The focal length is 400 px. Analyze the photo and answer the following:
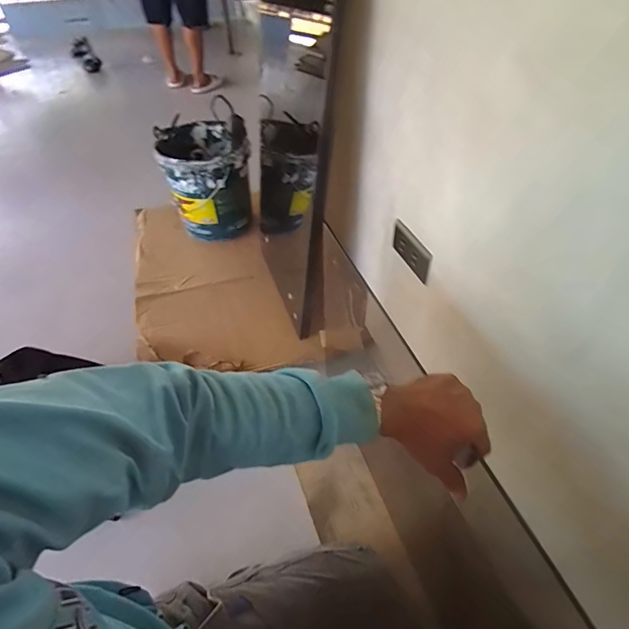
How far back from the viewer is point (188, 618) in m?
0.473

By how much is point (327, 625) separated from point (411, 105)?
0.757m

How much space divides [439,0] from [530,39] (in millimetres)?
160

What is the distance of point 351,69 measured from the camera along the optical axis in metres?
0.704

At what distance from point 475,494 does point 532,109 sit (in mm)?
684

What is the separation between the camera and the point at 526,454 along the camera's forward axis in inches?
22.47

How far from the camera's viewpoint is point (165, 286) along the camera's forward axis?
135.4 centimetres

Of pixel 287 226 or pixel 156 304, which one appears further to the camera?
pixel 287 226

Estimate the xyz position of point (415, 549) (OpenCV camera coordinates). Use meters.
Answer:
(0.201, 0.466, 0.802)

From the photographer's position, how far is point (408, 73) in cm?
60.1

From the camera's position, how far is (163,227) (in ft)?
5.148

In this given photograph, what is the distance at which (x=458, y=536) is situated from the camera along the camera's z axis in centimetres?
77.6

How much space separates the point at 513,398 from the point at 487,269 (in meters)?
0.193

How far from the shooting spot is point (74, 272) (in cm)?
160.1

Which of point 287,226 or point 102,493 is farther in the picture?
point 287,226

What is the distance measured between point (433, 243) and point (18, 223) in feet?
5.610

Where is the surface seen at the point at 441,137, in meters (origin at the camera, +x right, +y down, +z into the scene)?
(0.183, -0.254, 0.582)

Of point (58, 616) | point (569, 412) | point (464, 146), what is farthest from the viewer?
point (464, 146)

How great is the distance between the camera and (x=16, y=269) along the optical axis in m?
1.535

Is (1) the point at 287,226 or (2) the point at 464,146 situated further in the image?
(1) the point at 287,226

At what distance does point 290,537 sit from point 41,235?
1.495 metres

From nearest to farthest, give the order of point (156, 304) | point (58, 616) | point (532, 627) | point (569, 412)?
point (58, 616), point (569, 412), point (532, 627), point (156, 304)

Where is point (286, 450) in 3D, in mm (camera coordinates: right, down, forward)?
(-28, 135, 401)
